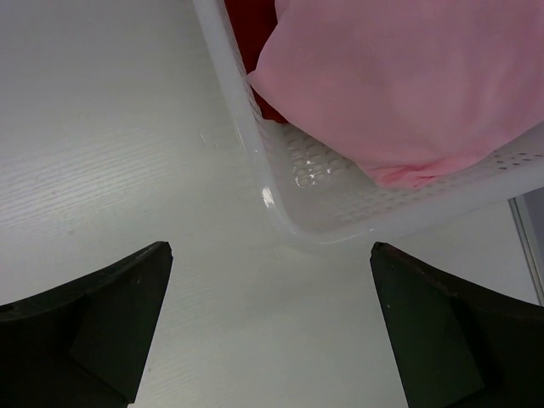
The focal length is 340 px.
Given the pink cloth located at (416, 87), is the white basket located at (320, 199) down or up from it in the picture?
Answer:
Down
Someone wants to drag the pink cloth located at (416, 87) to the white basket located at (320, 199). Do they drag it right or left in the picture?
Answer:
Left
